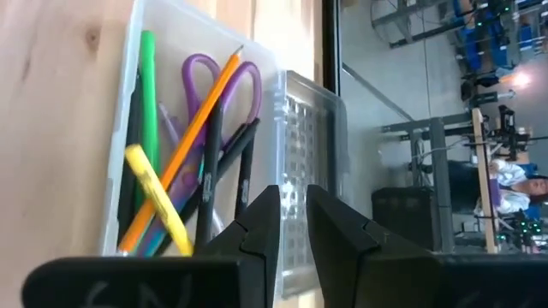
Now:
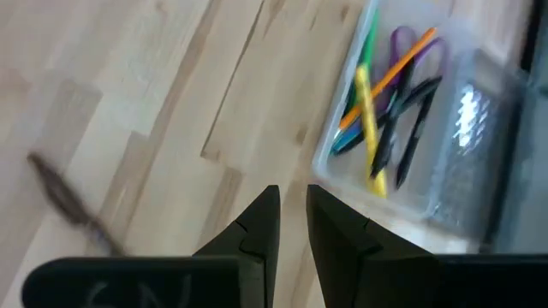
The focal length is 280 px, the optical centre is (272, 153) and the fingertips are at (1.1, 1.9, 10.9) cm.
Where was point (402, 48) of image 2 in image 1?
[202, 89]
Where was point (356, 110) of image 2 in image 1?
[147, 210]
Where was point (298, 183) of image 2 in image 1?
out of view
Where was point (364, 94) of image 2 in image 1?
[153, 187]
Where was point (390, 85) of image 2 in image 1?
[194, 148]
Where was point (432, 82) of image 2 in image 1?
[248, 130]
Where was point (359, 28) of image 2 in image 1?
[124, 62]
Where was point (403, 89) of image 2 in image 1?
[213, 149]
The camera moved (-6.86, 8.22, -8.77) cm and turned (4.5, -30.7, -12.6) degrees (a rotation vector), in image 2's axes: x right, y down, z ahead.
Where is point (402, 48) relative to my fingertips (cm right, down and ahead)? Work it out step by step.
Match in image 1: (202, 89)
Lens distortion: small
Corrected for the turn = (202, 89) rotated by (-4.5, 30.7, 12.6) degrees = (368, 114)
Shift in y = 114 - 48 = 66 px
Pixels from centre = 114 - 153 = -39 px
Depth = (focal length × move down - pixels from centre × move ahead) / shift = (280 × 8.22 - (-39) × (-8.77)) / 66 = (2301.6 - 342.03) / 66 = 1959.57 / 66 = 29.7 cm
Right of the camera ≈ 14.0 cm
Down from the camera ≈ -11.2 cm
From the fingertips = (right, down, depth) - fingertips = (14.0, -11.2, 29.7) - (1.1, 1.9, 10.9) = (12.9, -13.1, 18.8) cm
Between the fingers? no
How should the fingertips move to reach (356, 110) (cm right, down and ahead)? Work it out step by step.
Match in image 1: (147, 210)
Lens distortion: small
Corrected for the turn = (147, 210) rotated by (-4.5, 30.7, 12.6) degrees = (292, 217)
Shift in y = 217 - 110 = 107 px
Pixels from centre = 217 - 153 = 64 px
Depth = (focal length × move down - pixels from centre × move ahead) / shift = (280 × 8.22 - 64 × (-8.77)) / 107 = (2301.6 - (-561.28)) / 107 = 2862.88 / 107 = 26.8 cm
Right of the camera = (x - centre x) × depth / focal length = (356 - 272) × 26.8 / 280 = 8.0 cm
Down from the camera = (y - centre y) × depth / focal length = (110 - 153) × 26.8 / 280 = -4.1 cm
From the fingertips = (right, down, depth) - fingertips = (8.0, -4.1, 26.8) - (1.1, 1.9, 10.9) = (6.9, -6.0, 15.9) cm
Between the fingers? no
